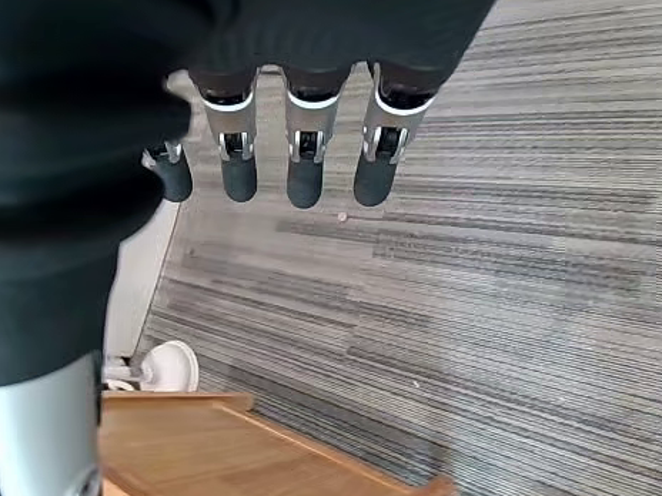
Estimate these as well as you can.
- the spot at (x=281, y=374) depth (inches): 28.4
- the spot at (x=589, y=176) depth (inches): 25.0
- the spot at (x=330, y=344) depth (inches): 27.6
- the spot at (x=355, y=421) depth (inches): 25.5
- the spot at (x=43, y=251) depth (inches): 2.2
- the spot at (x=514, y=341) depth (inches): 23.8
